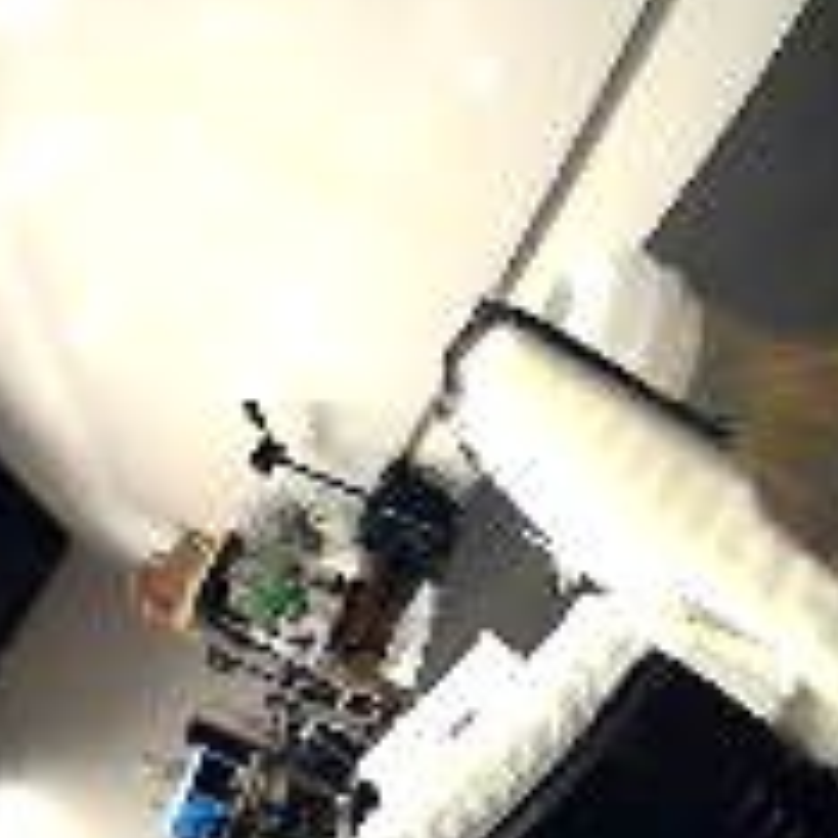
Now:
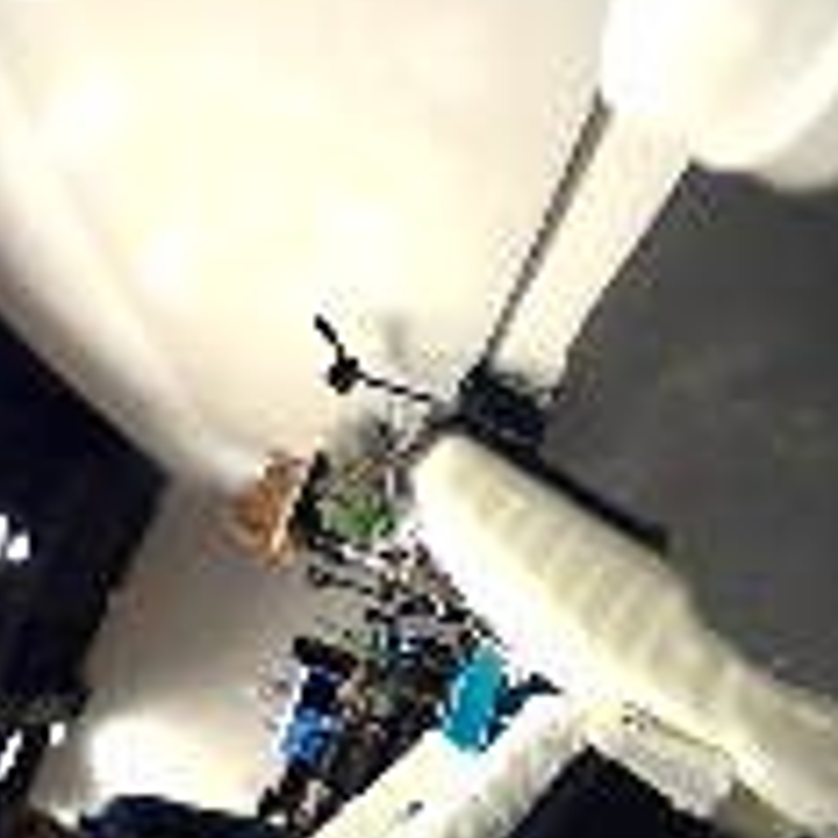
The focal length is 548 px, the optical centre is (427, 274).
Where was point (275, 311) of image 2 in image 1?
[192, 389]
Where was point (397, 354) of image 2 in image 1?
[320, 444]
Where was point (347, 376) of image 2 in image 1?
[269, 458]
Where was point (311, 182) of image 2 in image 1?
[253, 261]
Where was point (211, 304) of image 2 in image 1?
[136, 367]
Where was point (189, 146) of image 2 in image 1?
[138, 211]
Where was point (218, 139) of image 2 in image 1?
[168, 209]
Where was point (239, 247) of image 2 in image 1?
[174, 314]
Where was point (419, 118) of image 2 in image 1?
[363, 214]
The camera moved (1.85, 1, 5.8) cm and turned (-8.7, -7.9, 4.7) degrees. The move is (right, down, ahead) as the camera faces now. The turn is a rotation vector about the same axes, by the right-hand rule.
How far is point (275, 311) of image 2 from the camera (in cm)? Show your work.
Match in image 1: (192, 389)
Lens distortion: too large to triangulate
Depth ≈ 155.6 cm
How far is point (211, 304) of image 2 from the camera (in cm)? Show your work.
Match in image 1: (136, 367)
Lens distortion: too large to triangulate
Depth ≈ 167.5 cm
